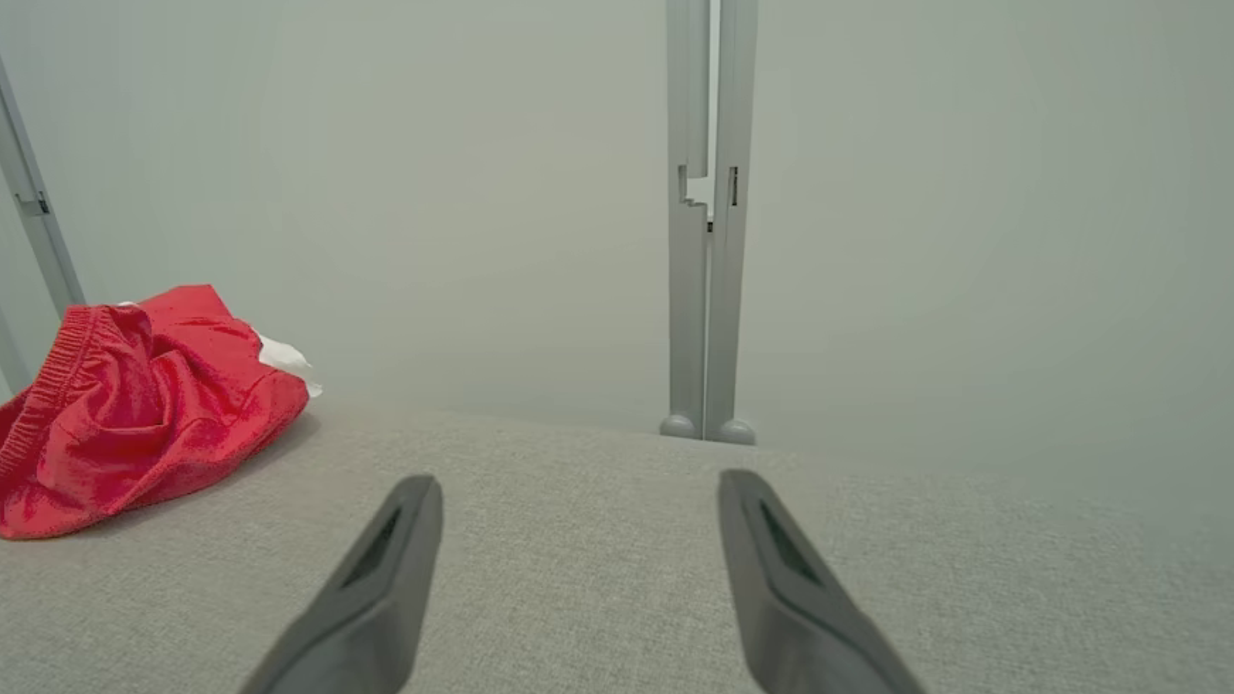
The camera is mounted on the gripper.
Input: What's the red cloth at x=153, y=402's width (mm)? A rough figure will do.
Output: About 108 mm.
Input: What is the real-world size of the red cloth at x=153, y=402 at its longest (mm)? A rough figure will do.
Output: About 220 mm.
